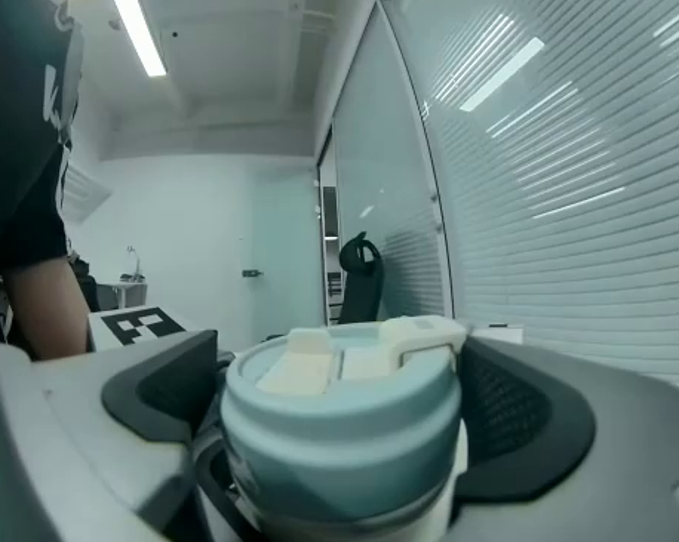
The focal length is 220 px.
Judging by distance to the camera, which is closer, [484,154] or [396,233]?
[484,154]

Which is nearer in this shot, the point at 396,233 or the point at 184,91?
the point at 396,233

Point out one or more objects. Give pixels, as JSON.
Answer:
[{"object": "lid", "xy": [341, 427]}]

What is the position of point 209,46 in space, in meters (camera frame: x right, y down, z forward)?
(-1.469, -2.472, 1.494)

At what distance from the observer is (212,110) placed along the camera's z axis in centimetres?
232.3

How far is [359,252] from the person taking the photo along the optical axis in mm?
903

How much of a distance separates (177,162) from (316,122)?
1897 millimetres

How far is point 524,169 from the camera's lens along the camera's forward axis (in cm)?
37.2

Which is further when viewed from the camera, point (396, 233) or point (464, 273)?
point (396, 233)

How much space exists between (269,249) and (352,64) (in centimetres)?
198.6

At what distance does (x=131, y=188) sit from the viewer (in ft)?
6.845

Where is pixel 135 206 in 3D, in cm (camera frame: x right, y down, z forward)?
(-257.5, -71.1, 211.0)

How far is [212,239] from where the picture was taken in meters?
2.333

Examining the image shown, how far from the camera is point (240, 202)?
2402 mm

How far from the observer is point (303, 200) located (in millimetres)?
2545

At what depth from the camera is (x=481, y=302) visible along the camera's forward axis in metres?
0.540

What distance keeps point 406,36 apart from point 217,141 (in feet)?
8.812

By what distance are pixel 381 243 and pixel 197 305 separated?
2.257 metres
